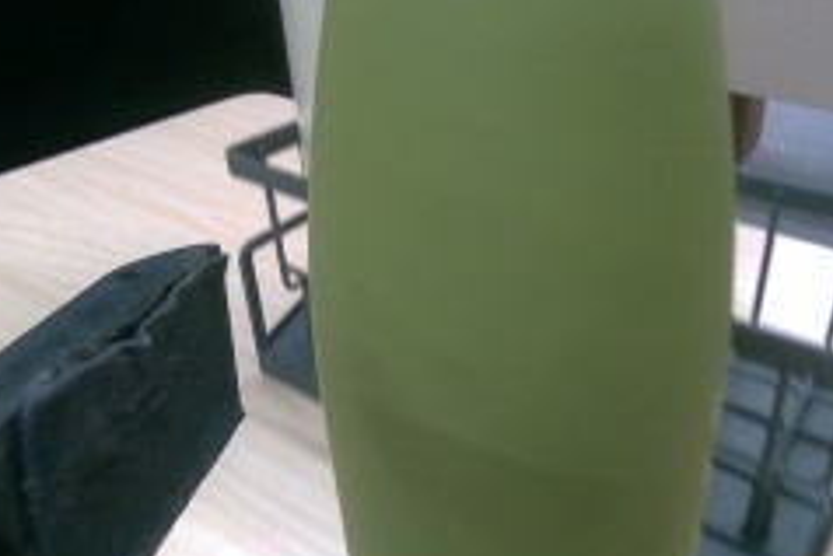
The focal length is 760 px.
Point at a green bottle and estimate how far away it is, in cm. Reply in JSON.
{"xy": [526, 187], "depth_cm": 9.0}
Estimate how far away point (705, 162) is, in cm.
9.7
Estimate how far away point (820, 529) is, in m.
0.21
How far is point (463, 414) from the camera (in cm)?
10.2
